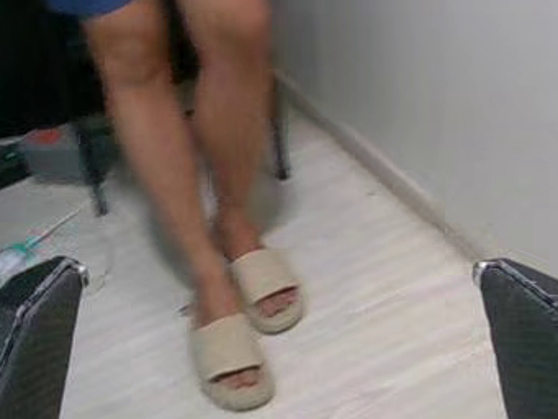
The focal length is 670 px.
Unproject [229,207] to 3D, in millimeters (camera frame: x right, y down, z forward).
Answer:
(-81, -4, 1092)

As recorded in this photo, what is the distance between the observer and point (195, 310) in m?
1.07

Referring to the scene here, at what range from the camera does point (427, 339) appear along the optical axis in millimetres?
1078

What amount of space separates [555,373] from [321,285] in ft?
3.62

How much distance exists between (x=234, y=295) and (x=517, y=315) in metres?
0.98

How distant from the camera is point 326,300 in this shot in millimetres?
1157

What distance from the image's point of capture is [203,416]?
3.271 ft

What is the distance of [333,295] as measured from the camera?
116.8cm

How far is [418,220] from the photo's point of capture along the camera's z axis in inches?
49.53

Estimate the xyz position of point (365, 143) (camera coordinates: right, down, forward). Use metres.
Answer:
(0.160, -0.124, 1.255)

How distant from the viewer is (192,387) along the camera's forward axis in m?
1.03

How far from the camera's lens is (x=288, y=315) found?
108.2 cm

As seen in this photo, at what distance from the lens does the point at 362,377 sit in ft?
3.40

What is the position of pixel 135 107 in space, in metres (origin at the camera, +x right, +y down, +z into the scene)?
(-0.207, -0.147, 0.948)

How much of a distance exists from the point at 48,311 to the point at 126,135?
91.1cm

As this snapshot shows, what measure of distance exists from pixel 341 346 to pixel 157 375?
0.30 meters

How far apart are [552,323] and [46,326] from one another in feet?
0.22
